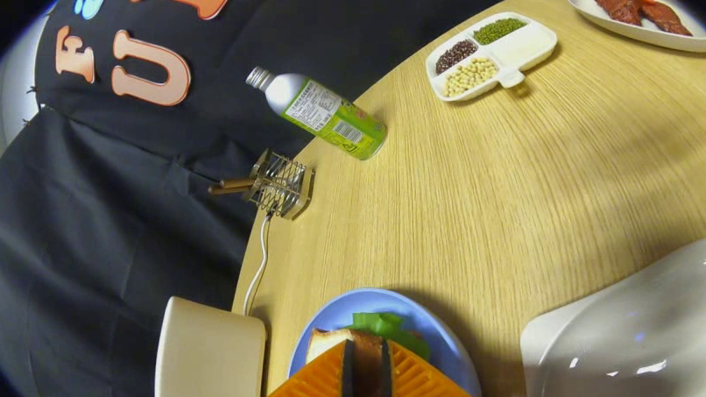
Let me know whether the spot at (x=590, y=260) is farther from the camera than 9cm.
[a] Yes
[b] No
a
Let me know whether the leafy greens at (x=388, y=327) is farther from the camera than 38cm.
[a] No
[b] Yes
a
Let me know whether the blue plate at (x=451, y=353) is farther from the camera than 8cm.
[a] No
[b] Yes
b
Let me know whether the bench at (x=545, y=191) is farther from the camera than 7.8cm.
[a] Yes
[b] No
a
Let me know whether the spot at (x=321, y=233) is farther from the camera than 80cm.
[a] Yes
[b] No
b
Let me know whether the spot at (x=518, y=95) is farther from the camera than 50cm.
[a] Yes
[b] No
b
